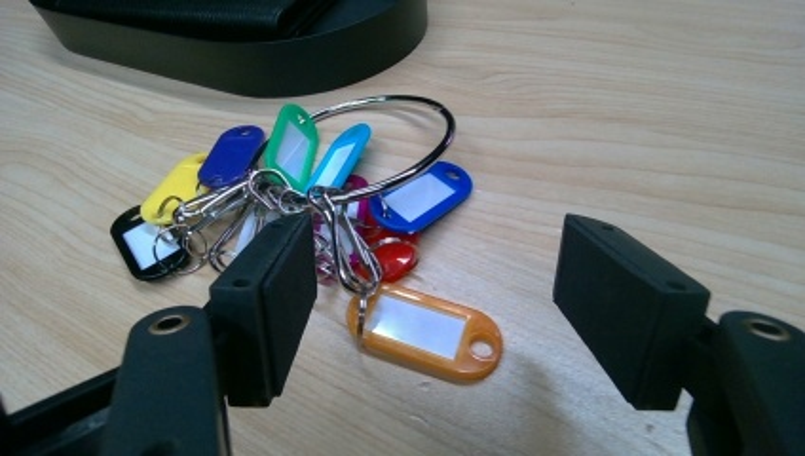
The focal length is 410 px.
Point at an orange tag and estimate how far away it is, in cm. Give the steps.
Position in the image: (426, 333)
Edges: (421, 371), (443, 300)
Size in the image = √((443 − 421)² + (371 − 300)²) = 74 px
Real size ≈ 2.2 cm
Depth = focal length × real size / size in the image = 410 × 2.2 / 74 = 12.2 cm
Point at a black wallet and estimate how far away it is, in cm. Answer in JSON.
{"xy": [207, 19], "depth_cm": 25.0}
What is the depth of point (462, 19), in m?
0.259
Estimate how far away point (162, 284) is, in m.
0.147
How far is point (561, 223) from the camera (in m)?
0.149
